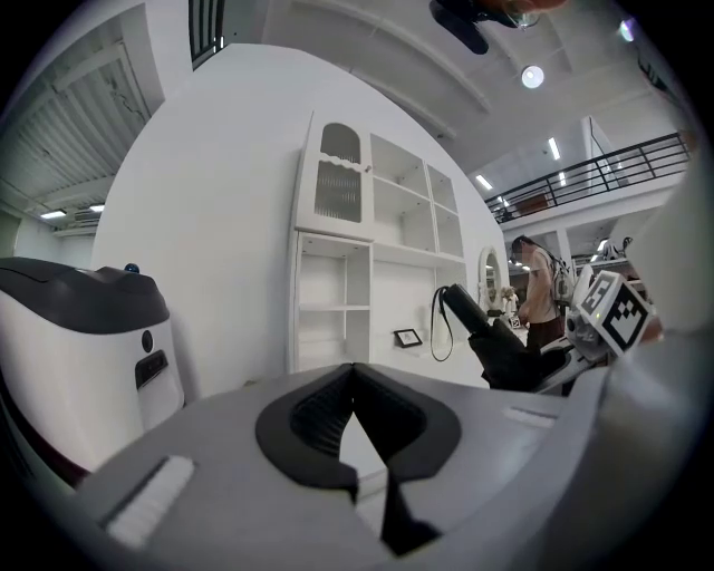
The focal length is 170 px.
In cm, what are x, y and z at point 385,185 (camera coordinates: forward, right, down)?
(74.5, 15.2, -47.3)

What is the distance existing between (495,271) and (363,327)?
2.033 m

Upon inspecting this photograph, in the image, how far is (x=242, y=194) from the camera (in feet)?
2.166

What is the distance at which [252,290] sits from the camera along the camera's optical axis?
660 mm

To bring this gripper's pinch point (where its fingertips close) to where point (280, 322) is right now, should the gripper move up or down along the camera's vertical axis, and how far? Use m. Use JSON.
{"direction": "down", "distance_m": 0.123}

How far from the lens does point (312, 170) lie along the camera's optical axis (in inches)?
21.50

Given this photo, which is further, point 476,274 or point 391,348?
point 476,274

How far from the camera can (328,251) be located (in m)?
0.717

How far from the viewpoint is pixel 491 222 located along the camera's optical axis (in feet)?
6.404

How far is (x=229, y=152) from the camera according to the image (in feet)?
2.055

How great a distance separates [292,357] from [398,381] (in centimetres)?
51.0

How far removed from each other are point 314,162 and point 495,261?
2144 millimetres

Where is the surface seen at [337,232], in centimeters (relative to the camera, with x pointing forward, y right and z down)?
(56.8, -5.7, -17.5)

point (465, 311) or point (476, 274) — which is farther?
point (476, 274)

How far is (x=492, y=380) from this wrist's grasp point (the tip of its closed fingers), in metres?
0.194

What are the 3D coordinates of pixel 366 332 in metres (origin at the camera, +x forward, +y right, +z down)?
(0.623, 0.047, 0.190)

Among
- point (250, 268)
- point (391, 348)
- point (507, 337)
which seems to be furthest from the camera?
point (391, 348)

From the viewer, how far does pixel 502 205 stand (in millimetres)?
3677

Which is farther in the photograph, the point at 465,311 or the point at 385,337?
the point at 385,337

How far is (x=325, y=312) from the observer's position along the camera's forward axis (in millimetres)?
785

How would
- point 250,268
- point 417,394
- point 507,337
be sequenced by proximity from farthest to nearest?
1. point 250,268
2. point 507,337
3. point 417,394

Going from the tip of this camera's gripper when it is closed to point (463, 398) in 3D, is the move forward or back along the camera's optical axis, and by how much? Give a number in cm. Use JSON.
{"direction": "back", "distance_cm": 5.2}

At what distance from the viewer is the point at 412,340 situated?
921mm

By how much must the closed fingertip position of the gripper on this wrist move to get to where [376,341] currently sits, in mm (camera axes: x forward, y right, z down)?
(776, 115, 269)

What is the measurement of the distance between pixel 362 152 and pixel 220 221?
713mm

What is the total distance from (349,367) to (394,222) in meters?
1.054

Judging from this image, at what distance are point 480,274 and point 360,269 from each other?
1.500 m
